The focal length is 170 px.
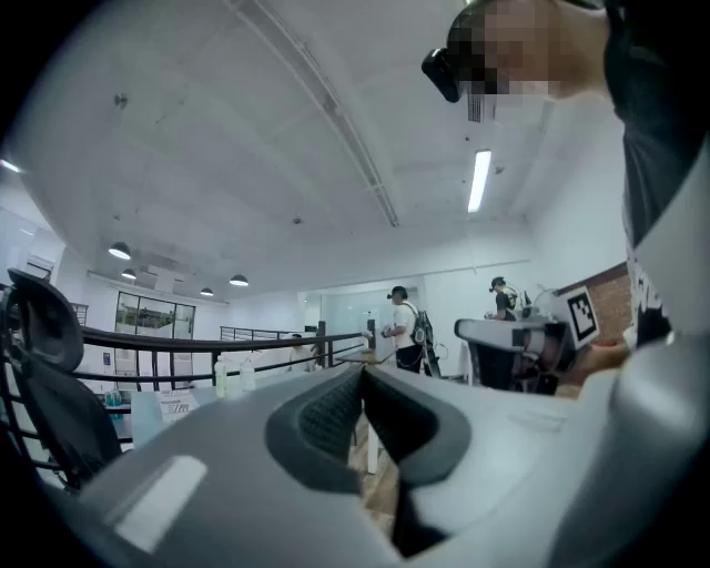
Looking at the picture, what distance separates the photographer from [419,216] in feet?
12.27

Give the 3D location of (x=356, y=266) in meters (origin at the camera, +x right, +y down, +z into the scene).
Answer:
(-0.088, -0.417, 4.169)

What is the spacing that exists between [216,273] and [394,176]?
7580 millimetres

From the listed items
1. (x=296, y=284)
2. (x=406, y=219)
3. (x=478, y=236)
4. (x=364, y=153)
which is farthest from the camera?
(x=296, y=284)

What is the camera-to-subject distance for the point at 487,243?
10.152ft

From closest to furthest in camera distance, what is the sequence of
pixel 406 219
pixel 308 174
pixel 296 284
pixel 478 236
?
pixel 308 174 → pixel 478 236 → pixel 406 219 → pixel 296 284

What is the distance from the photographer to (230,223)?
3.56 metres

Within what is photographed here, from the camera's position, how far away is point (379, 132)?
1.84 meters

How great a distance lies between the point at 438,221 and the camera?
11.792ft

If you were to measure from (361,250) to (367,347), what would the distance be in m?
2.39

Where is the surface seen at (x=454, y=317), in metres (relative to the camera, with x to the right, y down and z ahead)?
(1.956, 0.718, 3.193)

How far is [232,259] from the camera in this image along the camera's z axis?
5.18 metres

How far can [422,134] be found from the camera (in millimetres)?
1826

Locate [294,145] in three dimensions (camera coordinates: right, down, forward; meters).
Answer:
(-0.999, -2.098, 2.034)

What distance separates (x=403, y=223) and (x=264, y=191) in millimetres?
3161

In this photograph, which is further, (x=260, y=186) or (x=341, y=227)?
(x=341, y=227)

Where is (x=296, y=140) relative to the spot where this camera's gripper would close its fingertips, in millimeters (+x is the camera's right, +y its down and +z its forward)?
(-947, -2178, 1841)

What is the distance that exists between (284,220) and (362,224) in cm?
198.5

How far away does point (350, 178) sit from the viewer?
277.8cm

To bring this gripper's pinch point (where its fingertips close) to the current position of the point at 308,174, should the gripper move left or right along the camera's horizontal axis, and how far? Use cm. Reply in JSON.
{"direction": "left", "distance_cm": 92.5}

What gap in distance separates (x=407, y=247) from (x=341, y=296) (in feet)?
10.28

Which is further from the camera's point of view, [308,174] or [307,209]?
[307,209]

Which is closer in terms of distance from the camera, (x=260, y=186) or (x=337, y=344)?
(x=260, y=186)

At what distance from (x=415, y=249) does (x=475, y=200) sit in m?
1.68

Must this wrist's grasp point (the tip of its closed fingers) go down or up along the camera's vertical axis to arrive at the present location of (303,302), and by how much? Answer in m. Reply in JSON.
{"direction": "down", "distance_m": 0.523}

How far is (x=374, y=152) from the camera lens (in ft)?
6.76

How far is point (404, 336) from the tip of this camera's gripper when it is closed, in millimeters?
2503
